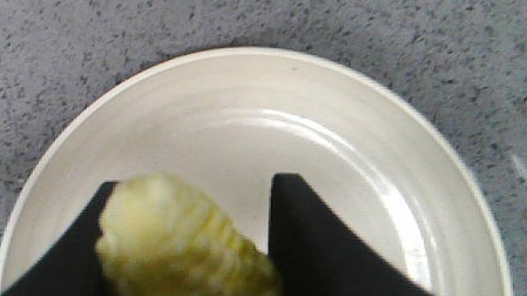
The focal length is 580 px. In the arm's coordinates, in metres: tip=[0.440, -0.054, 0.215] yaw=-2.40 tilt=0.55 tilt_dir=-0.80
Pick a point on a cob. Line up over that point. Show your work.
Cob: pixel (189, 273)
Where the gripper would land: (201, 213)
Error right in the picture ≈ -0.003 m
Error up in the picture ≈ -0.007 m
Picture right, in the arm's axes = (cos(yaw), sin(yaw)) = (cos(-2.40), sin(-2.40)) = (-0.737, -0.675)
Picture up, in the arm's axes = (-sin(yaw), cos(yaw)) = (0.675, -0.737)
Move = error right × picture right + error up × picture up = -0.003 × (-0.737, -0.675) + (-0.007) × (0.675, -0.737) = (-0.003, 0.007) m
New position = tip + move = (0.440, -0.054) + (-0.003, 0.007) = (0.437, -0.047) m
Distance to move = √((-0.003)² + 0.007²) = 0.008 m
Already lined up (within 0.02 m)? 0.008 < 0.02, so yes
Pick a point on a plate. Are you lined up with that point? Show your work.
Plate: pixel (340, 132)
Where the gripper would land: (201, 213)
Error right in the picture ≈ 0.060 m
Error up in the picture ≈ 0.025 m
Picture right, in the arm's axes = (cos(yaw), sin(yaw)) = (cos(-2.40), sin(-2.40)) = (-0.737, -0.675)
Picture up, in the arm's axes = (-sin(yaw), cos(yaw)) = (0.675, -0.737)
Move = error right × picture right + error up × picture up = 0.060 × (-0.737, -0.675) + 0.025 × (0.675, -0.737) = (-0.027, -0.059) m
New position = tip + move = (0.440, -0.054) + (-0.027, -0.059) = (0.413, -0.113) m
Distance to move = √((-0.027)² + (-0.059)²) = 0.065 m
Lined up (within 0.02 m)? 0.065 ≥ 0.02, so no
